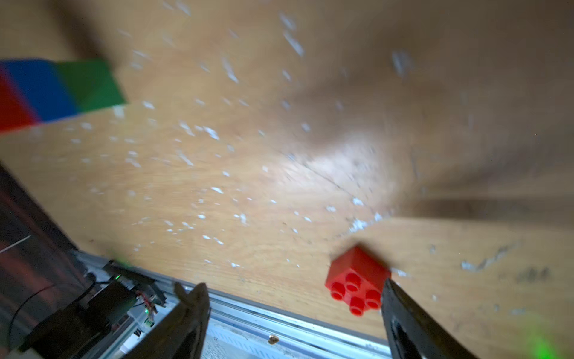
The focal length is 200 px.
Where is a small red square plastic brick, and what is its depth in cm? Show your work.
Position in the image: (357, 275)
Edge pixels: (343, 301), (374, 260)
Size in pixels = sqrt((374 - 343)^2 + (301 - 260)^2) = 51 px
Actual size: about 3.3 cm
Distance from the camera = focal length * actual size / size in pixels = 200 * 3.3 / 51 = 12.9 cm
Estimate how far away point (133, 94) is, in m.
0.158
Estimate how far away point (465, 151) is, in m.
0.088
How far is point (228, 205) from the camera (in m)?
0.175
